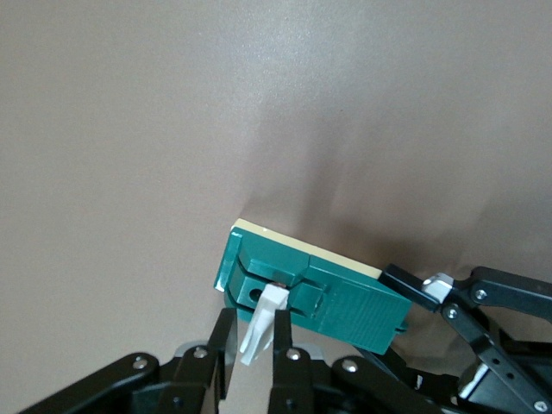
The lever at column 263, row 322 has a depth from the camera of 175 mm.
Seen from the camera, the switch at column 345, row 297 lies at a depth of 199 mm.
The spot at column 320, row 232 lies at roughly 222 mm from the camera.
The spot at column 500, row 56 appears at a camera distance of 183 mm.
Looking at the spot at column 459, row 340 and the spot at column 516, row 65, what sits nearer the lens is the spot at column 516, row 65.
Measured point to point, the spot at column 516, row 65 and the spot at column 500, row 56 are 10 mm apart.
The spot at column 418, row 73 appears at a camera distance of 190 mm.
In this image, the depth of the spot at column 500, row 236 is roughly 209 mm.
